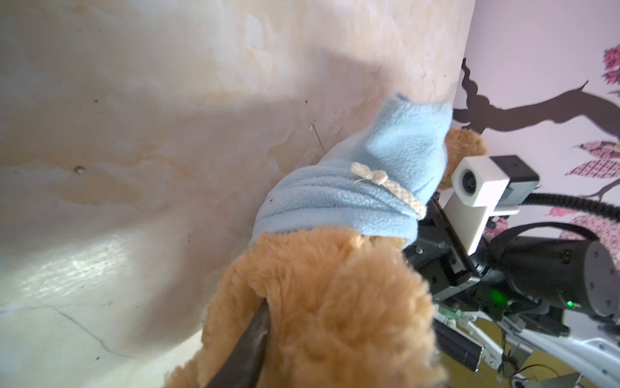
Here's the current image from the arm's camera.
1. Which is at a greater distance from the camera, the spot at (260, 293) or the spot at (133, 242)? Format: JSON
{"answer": "spot at (133, 242)"}
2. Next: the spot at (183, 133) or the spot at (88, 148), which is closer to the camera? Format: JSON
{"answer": "spot at (88, 148)"}
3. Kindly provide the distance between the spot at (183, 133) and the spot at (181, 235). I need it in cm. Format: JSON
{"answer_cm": 6}
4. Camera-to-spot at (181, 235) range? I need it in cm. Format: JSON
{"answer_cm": 13}
